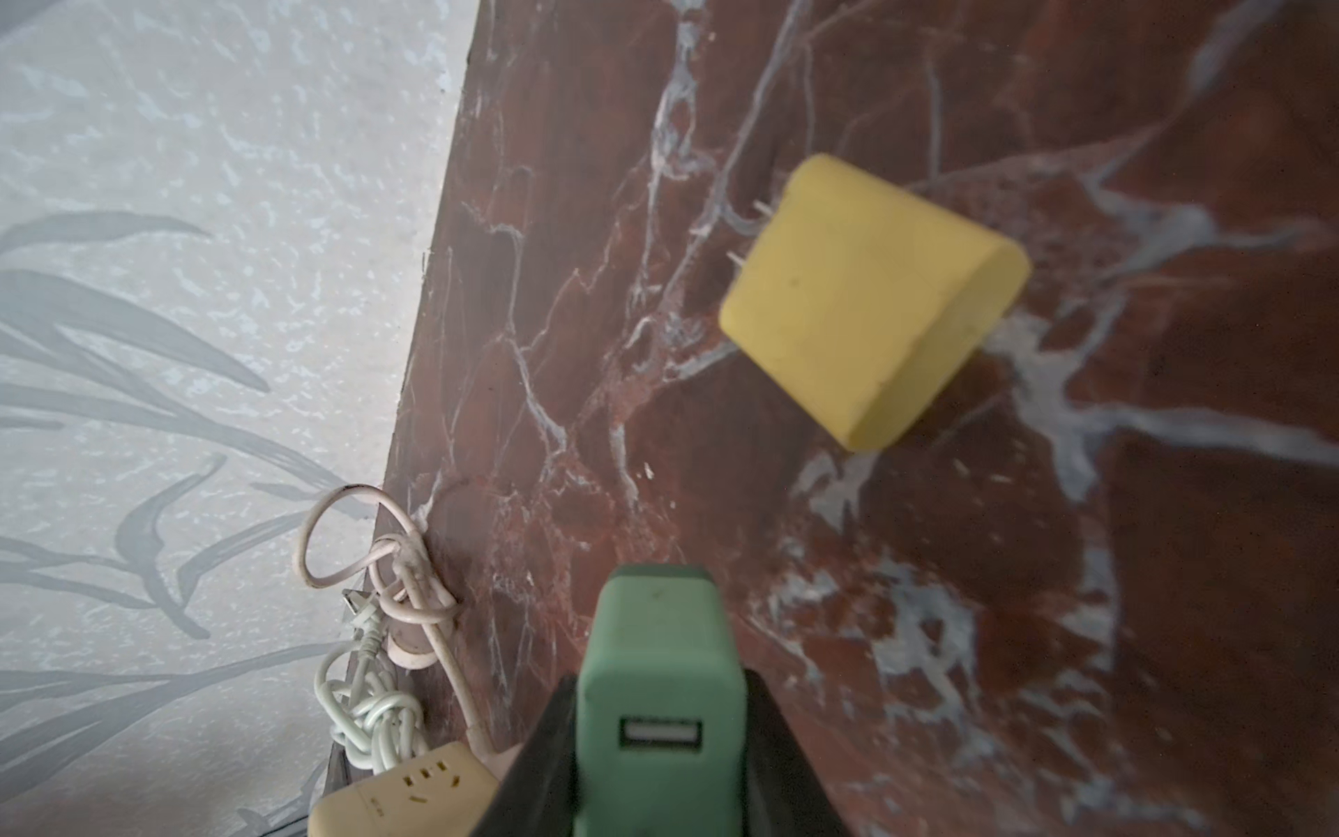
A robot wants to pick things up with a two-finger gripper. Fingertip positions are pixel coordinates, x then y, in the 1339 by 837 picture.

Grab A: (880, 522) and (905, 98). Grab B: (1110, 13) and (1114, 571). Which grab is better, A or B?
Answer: A

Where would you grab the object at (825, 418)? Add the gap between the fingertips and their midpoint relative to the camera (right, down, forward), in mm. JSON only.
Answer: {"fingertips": [[800, 451], [955, 130]], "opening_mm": 70, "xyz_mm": [48, -24, 106]}

